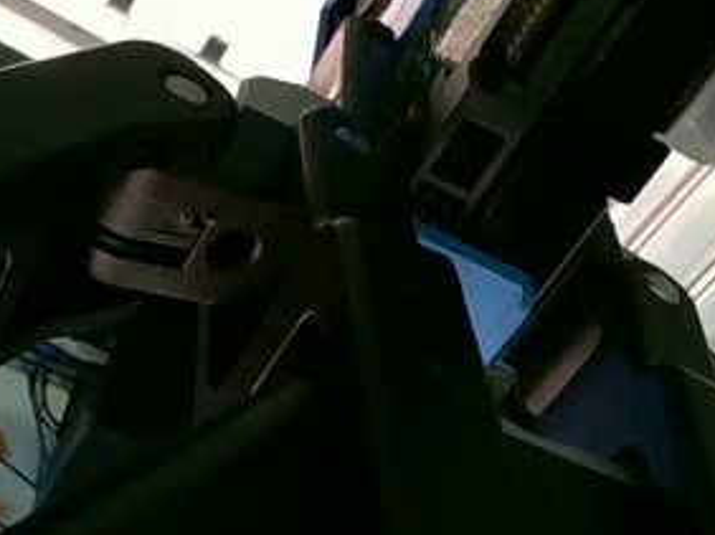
The surface at [1, 493] appears at a camera distance of 1.514 m.
distance from the surface at [503, 82] to the surface at [176, 122] is roughly 0.039 m
The image puts the surface at [503, 82] at a depth of 0.118 m.
The nearer to the camera, of the surface at [569, 13] and the surface at [6, 424], is the surface at [569, 13].
Between the surface at [569, 13] and the surface at [564, 270], the distance is 0.034 m.
The distance from the surface at [1, 493] to the surface at [551, 376] is 1.524 m.
The surface at [564, 270] sits 0.129 m from the camera.
In camera coordinates, the surface at [551, 376] has a depth of 0.129 m.
